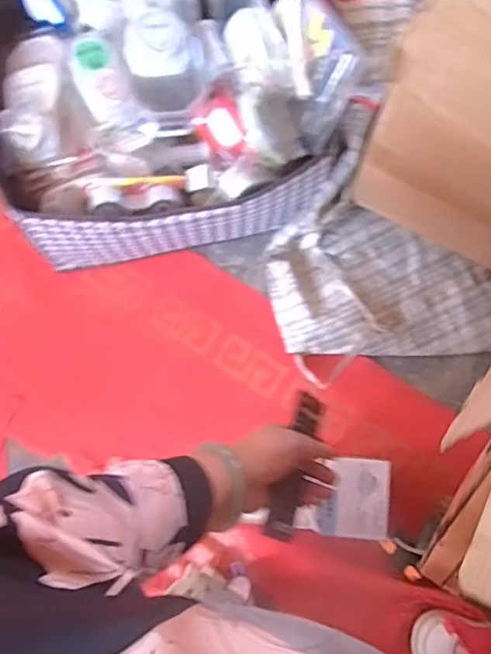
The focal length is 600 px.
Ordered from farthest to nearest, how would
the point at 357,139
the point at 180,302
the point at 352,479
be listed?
the point at 180,302, the point at 357,139, the point at 352,479

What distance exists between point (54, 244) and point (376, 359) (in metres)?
0.46

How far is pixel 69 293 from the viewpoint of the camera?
2.980 feet

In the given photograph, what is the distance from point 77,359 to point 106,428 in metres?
0.11

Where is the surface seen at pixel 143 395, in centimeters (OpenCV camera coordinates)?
(-14.5, 10.1, 86.2)

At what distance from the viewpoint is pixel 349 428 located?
0.84 m

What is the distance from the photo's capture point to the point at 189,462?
0.48m

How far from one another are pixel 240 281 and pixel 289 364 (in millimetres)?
142

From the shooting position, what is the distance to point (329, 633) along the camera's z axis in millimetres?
414

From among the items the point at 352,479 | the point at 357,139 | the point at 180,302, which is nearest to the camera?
the point at 352,479

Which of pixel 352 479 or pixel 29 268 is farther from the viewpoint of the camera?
pixel 29 268

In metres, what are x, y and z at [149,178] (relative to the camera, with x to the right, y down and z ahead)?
(-0.117, -0.177, 0.773)

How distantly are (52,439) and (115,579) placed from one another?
1.992 ft

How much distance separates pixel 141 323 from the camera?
0.89 metres

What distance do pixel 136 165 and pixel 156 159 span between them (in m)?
0.03

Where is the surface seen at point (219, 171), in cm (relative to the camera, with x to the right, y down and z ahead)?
(-3.1, -18.4, 76.4)

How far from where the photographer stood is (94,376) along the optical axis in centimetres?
86.9

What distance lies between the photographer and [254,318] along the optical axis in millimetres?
871

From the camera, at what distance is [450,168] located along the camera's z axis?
67.5 centimetres

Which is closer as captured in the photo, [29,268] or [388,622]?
[388,622]

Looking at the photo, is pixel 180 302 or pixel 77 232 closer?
pixel 77 232

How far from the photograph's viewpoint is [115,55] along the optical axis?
2.558ft

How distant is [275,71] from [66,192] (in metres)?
0.30
